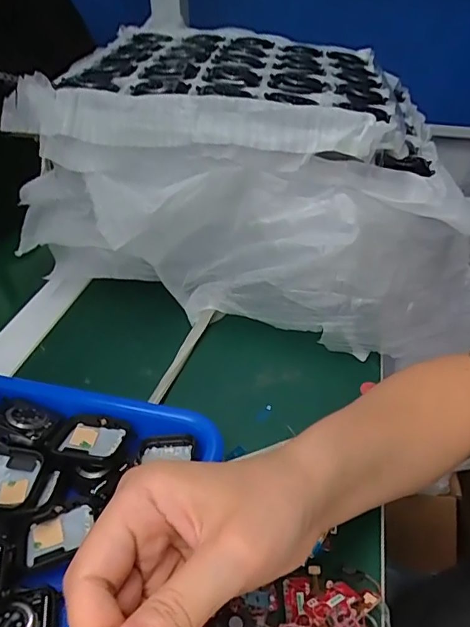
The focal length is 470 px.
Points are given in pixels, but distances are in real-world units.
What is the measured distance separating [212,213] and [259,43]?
8.96 inches

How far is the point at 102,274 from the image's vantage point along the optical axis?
433mm

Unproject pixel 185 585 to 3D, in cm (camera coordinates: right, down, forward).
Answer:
(-1.7, 9.4, 15.8)

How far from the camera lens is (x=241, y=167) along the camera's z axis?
1.212 ft

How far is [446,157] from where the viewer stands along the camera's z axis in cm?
95.9

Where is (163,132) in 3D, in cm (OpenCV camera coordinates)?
(-5.2, -13.3, 36.1)

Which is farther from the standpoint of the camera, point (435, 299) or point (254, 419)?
point (435, 299)

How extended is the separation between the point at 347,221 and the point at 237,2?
0.452 meters

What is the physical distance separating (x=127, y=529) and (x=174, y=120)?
0.950 feet

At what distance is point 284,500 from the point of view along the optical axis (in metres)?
0.184

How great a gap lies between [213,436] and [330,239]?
0.178 metres

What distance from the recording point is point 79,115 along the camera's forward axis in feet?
1.189

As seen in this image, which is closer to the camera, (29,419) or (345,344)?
(29,419)

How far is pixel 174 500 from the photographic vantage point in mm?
182

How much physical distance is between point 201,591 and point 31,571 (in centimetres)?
12.7

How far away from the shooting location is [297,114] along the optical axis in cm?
35.4

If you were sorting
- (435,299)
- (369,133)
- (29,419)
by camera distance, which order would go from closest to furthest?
(29,419) < (369,133) < (435,299)

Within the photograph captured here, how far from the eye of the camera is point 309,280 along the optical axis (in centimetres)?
37.7

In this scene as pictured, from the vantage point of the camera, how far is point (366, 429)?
260mm

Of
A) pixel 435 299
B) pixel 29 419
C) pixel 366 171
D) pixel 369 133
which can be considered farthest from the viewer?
pixel 435 299

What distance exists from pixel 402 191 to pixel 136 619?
0.334 metres

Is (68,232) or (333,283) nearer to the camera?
(333,283)

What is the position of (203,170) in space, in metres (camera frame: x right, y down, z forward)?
(-0.024, -0.111, 0.379)
